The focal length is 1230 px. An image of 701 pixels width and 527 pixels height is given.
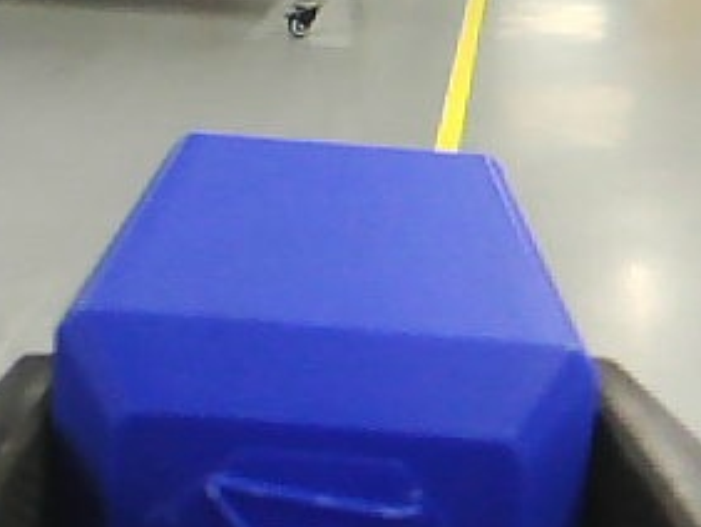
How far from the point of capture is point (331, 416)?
0.335 feet

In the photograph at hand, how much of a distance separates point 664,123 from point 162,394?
120.40 inches

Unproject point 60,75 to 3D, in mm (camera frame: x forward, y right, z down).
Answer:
(3277, -778, -504)

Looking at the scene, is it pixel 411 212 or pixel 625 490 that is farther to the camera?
pixel 411 212

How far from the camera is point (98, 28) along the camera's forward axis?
3639 mm

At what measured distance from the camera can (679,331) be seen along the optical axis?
2.147 meters

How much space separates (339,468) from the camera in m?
0.097

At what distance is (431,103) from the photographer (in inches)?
123.55

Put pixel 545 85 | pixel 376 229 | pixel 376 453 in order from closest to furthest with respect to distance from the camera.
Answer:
pixel 376 453 < pixel 376 229 < pixel 545 85

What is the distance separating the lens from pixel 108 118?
3.007 metres

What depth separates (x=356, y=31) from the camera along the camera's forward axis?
145.18 inches

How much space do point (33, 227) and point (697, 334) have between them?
1.276 m

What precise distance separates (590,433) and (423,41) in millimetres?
3563

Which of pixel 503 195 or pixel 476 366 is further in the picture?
pixel 503 195

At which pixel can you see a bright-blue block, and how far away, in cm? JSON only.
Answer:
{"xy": [324, 401], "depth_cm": 10.5}

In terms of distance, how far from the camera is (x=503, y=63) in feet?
11.251

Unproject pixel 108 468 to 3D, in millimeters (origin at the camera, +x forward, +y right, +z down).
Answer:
(103, -20, 17)

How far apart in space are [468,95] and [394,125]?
30.3 centimetres
